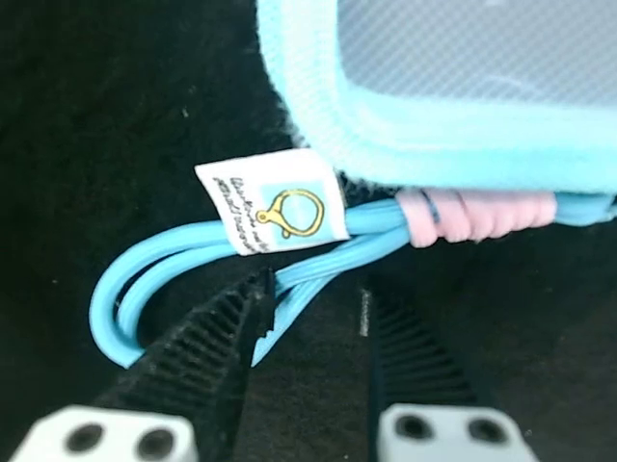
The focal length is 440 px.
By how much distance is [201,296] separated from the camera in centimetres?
12.5

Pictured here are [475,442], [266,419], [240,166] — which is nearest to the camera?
[475,442]

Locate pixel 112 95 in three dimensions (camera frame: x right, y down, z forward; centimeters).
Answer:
(-4.3, -3.0, 9.9)

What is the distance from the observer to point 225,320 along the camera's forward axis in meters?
0.10

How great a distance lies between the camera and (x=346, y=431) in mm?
148

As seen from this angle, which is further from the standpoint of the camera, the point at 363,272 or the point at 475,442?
the point at 363,272

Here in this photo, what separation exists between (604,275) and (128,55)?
12.8 centimetres

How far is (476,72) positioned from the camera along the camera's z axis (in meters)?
0.09

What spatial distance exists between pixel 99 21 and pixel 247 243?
0.190ft

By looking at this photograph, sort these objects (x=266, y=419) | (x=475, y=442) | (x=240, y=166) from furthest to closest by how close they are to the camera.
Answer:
1. (x=266, y=419)
2. (x=240, y=166)
3. (x=475, y=442)

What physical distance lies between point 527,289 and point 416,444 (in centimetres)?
6.3

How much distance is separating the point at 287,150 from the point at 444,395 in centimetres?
6.2

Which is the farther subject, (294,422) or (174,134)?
(294,422)

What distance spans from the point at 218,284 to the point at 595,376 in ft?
0.38

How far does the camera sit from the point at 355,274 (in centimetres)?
11.9

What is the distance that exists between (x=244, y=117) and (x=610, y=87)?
7.8 centimetres

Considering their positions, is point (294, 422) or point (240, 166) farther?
point (294, 422)

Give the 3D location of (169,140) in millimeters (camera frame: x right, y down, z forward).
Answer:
(-31, -20, 103)

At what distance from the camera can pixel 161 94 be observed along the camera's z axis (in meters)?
0.10

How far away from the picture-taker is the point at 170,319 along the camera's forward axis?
130mm

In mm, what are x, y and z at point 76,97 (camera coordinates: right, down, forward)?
(-51, -29, 100)

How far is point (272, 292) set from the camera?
11.6 cm

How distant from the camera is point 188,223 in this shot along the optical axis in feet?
0.37
